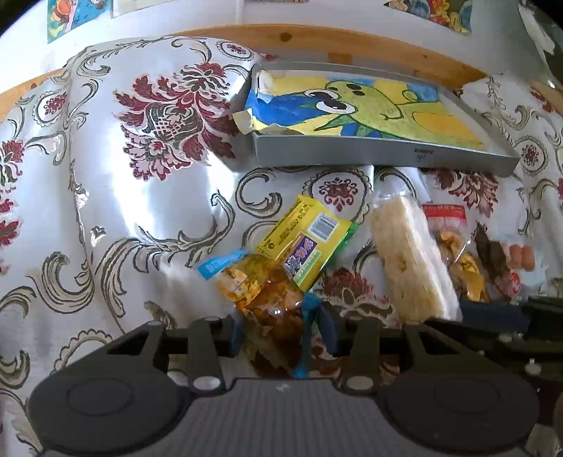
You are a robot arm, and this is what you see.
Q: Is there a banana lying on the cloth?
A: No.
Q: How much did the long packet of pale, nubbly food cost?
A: The photo can't show that.
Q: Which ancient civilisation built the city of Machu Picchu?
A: The Inca.
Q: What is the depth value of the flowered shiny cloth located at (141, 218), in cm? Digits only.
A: 17.1
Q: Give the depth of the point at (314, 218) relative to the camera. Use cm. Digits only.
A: 20.5
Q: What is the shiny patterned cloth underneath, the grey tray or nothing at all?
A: The grey tray.
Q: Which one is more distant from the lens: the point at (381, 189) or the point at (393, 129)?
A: point at (393, 129)
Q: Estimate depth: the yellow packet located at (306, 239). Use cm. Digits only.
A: 19.5
